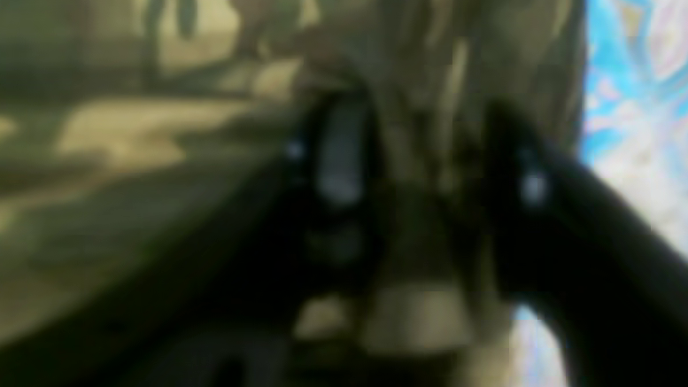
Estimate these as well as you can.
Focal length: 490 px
Which is nearer to us in this shot, the surface at (100, 151) or the surface at (611, 135)? Answer: the surface at (100, 151)
How much distance separates the camera from the surface at (51, 107)? Answer: ~14.7cm
Relative to the surface at (23, 40), how far back does the surface at (670, 82) sit? Answer: ~5.9cm
What's farther from the viewpoint: the surface at (64, 30) or the surface at (546, 343)? Answer: the surface at (546, 343)
What is the direct line distance between the surface at (23, 40) and the surface at (100, 151)? Answer: ~3.5cm
